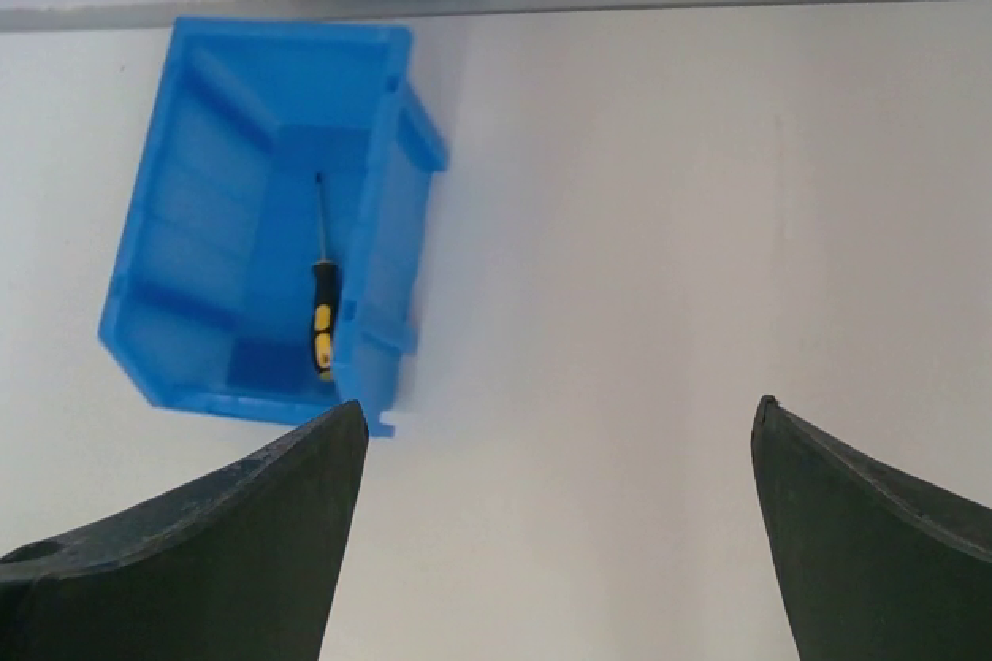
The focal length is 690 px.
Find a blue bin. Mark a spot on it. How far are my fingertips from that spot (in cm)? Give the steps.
Where the fingertips would meet: at (556, 418), depth ≈ 14.9 cm
Blue bin: at (289, 103), depth ≈ 48.5 cm
Forward = object depth - fingertip depth = 48.5 - 14.9 = 33.6 cm
Right of the fingertips ≈ -19.4 cm
Down from the fingertips ≈ -18.6 cm
Total distance = √(forward² + right² + down²) = √(33.6² + (-19.4)² + (-18.6)²) = 43.0 cm
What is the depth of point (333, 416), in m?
0.130
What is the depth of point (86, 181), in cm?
53.0
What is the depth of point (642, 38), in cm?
50.0
